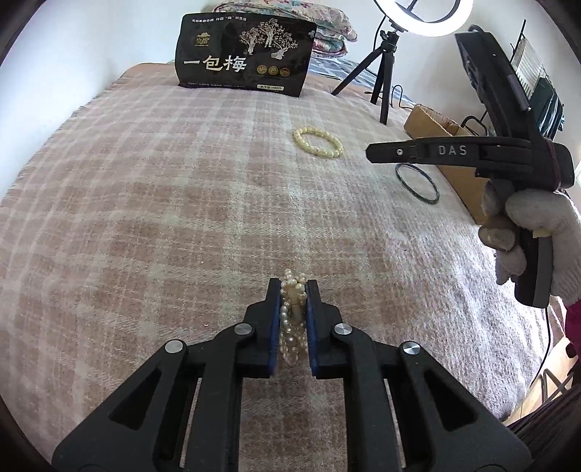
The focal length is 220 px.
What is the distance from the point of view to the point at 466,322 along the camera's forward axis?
0.140m

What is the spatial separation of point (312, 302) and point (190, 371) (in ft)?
0.193

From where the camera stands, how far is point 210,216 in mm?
156

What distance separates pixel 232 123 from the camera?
0.790 ft

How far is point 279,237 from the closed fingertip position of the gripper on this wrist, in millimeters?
41

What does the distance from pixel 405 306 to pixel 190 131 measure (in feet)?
0.876

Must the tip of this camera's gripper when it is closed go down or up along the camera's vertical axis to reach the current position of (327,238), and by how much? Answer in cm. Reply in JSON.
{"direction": "up", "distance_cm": 2.8}

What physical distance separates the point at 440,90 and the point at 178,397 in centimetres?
234.2

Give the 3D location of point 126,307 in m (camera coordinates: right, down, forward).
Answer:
(-0.099, 0.047, 0.102)

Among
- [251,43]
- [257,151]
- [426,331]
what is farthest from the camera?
[251,43]

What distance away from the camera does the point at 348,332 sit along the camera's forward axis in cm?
7.3

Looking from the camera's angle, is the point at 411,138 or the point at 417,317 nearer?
the point at 417,317

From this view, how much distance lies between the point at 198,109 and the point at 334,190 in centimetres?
21.6

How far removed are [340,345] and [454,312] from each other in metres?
0.148

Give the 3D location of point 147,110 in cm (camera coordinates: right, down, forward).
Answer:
(-20.1, -16.6, 23.5)

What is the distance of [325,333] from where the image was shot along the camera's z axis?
75mm

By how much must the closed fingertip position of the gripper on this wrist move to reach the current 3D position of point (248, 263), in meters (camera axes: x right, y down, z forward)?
(-0.027, -0.013, 0.011)

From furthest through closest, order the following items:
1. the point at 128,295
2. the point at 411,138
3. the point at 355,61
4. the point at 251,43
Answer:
1. the point at 355,61
2. the point at 411,138
3. the point at 251,43
4. the point at 128,295

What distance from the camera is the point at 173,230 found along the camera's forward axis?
0.142 m

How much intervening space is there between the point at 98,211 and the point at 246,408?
178 mm

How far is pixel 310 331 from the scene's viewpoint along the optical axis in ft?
0.256

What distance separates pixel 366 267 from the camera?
0.515 feet

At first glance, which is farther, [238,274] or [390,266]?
[390,266]

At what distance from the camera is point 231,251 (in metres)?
0.144

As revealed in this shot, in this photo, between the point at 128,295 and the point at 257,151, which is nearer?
the point at 128,295

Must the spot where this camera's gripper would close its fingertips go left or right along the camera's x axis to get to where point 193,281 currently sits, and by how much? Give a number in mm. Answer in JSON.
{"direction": "left", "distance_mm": 60}

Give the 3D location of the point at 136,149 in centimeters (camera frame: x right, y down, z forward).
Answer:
(-16.1, -8.3, 18.2)
